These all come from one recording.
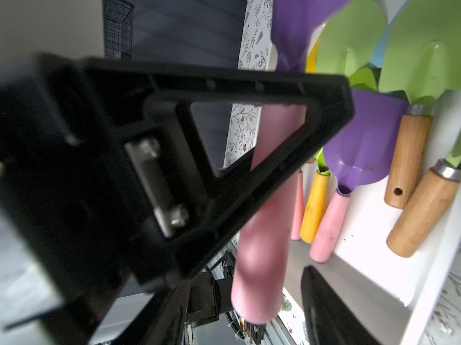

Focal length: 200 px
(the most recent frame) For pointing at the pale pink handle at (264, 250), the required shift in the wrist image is up.
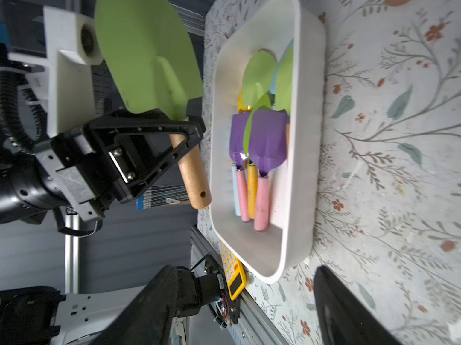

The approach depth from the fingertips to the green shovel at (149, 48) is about 12 cm.
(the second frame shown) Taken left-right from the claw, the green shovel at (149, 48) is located 8 cm to the left.
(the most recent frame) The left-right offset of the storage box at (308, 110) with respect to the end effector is 7 cm to the right.
